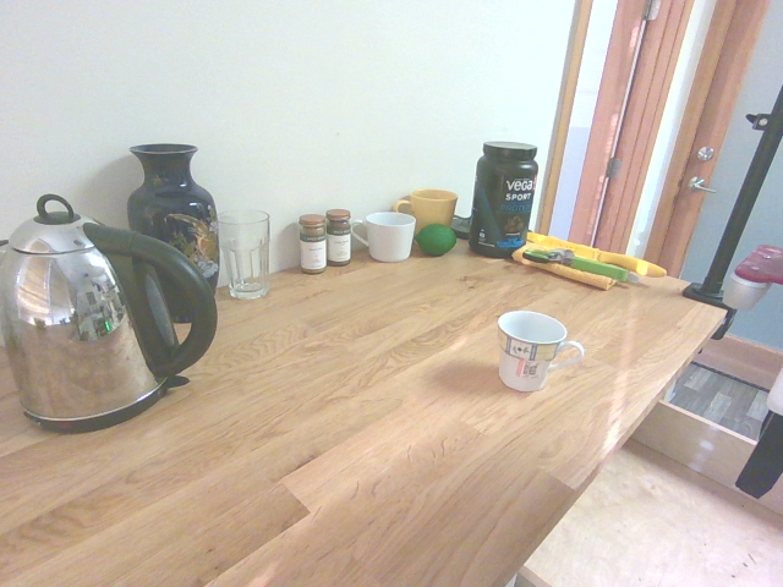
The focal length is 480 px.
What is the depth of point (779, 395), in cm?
30.6
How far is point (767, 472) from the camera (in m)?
0.367
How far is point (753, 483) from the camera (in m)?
0.380
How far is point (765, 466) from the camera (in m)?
0.367
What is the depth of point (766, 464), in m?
0.365
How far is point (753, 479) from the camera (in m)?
0.378
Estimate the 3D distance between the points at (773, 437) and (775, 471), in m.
0.032
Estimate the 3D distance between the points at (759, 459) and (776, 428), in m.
0.035
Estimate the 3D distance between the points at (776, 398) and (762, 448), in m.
0.080
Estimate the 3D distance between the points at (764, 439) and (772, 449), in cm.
0.9
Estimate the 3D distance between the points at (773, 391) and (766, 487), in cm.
11.7
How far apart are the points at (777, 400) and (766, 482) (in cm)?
10.9
